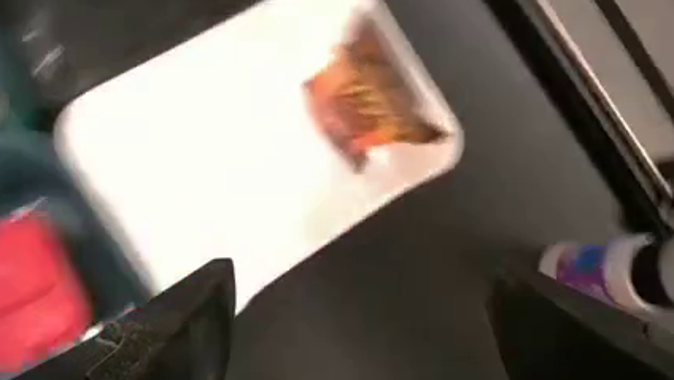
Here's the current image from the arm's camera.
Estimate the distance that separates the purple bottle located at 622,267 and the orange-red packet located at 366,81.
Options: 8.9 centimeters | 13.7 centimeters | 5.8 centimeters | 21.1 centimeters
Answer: 21.1 centimeters
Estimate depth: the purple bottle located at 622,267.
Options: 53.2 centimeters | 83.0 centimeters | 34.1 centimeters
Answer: 34.1 centimeters
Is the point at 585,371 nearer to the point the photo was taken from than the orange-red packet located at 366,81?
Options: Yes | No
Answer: Yes
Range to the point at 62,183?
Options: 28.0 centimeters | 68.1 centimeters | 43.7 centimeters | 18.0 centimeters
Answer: 28.0 centimeters
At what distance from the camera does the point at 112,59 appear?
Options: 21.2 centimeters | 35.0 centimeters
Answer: 35.0 centimeters
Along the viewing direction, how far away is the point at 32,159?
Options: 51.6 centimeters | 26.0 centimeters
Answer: 26.0 centimeters
